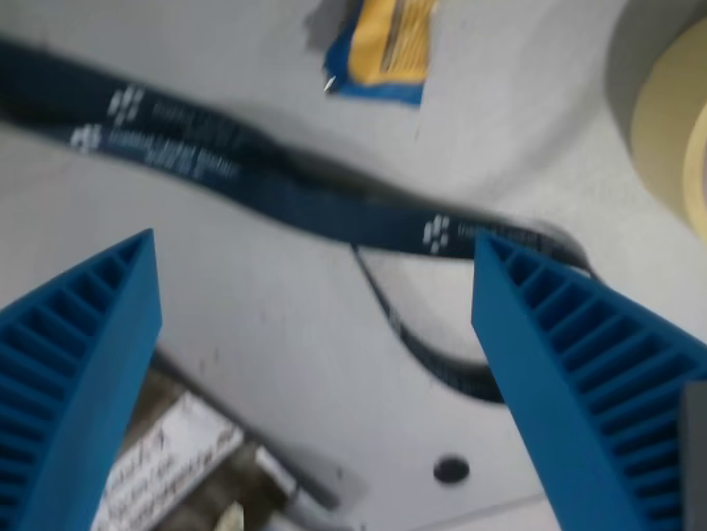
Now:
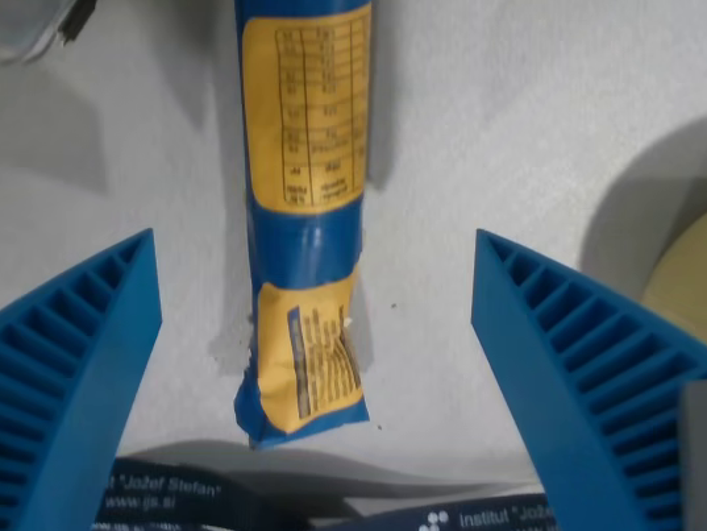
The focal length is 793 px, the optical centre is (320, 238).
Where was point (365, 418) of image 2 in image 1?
[417, 103]
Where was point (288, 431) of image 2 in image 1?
[365, 84]
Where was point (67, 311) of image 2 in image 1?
on the gripper
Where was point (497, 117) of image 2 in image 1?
out of view
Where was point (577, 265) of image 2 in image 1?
[611, 29]
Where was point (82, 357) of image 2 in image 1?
on the gripper
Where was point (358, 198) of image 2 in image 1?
out of view
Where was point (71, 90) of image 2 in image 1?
out of view
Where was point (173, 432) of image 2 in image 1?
[250, 92]
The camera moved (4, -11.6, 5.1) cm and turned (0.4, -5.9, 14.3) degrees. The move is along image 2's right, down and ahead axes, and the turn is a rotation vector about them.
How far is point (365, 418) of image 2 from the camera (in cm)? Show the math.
In image 1: (417, 103)
Lens distortion: small
Corrected for the turn = (417, 103) rotated by (-0.4, 5.9, -14.3) degrees = (464, 76)
Shift in y = 76 - 418 = -342 px
Pixels from centre = 76 - 238 = -162 px
Depth = (focal length × move down - pixels from centre × move ahead) / shift = (793 × (-11.6) - (-162) × 5.1) / (-342) = (-9198.8 - (-826.2)) / (-342) = -8372.6 / (-342) = 24.5 cm
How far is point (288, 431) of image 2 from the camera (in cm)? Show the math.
In image 1: (365, 84)
Lens distortion: small
Corrected for the turn = (365, 84) rotated by (-0.4, 5.9, -14.3) degrees = (407, 72)
Shift in y = 72 - 431 = -359 px
Pixels from centre = 72 - 238 = -166 px
Depth = (focal length × move down - pixels from centre × move ahead) / shift = (793 × (-11.6) - (-166) × 5.1) / (-359) = (-9198.8 - (-846.6)) / (-359) = -8352.2 / (-359) = 23.3 cm
